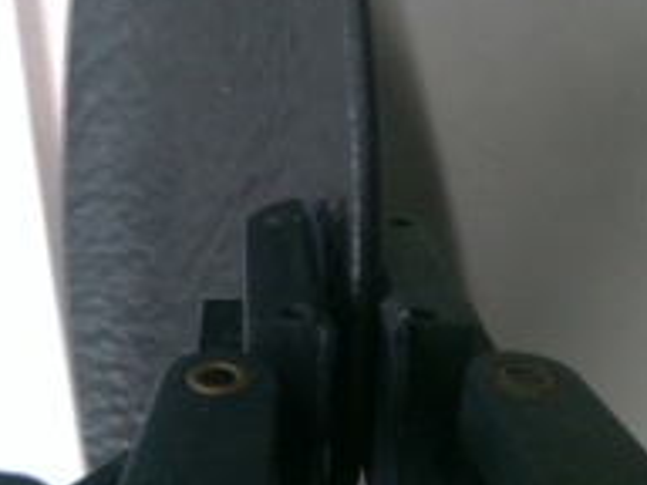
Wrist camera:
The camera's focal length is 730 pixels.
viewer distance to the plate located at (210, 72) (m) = 0.170
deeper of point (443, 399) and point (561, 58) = point (561, 58)
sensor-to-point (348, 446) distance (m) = 0.085
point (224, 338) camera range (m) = 0.096
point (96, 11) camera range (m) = 0.223
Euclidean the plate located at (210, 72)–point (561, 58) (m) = 0.077
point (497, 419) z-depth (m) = 0.069
